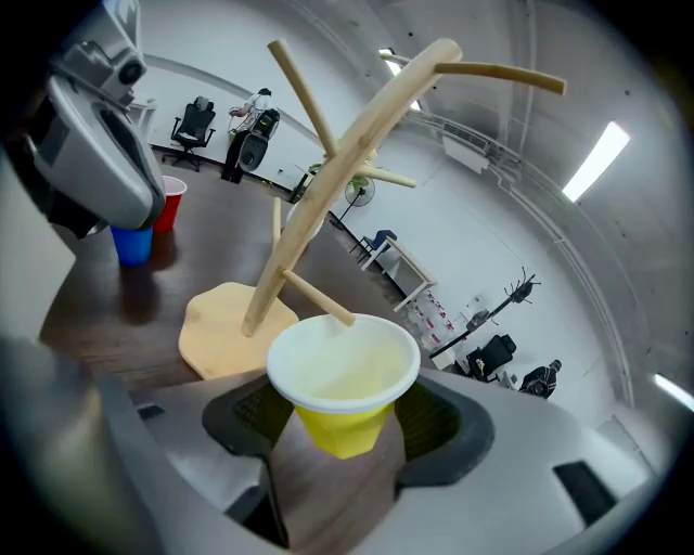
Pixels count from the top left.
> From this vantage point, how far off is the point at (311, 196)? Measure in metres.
0.10 m
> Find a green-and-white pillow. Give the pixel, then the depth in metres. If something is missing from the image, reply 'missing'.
missing
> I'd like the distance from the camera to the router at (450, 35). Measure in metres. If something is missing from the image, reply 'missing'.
missing
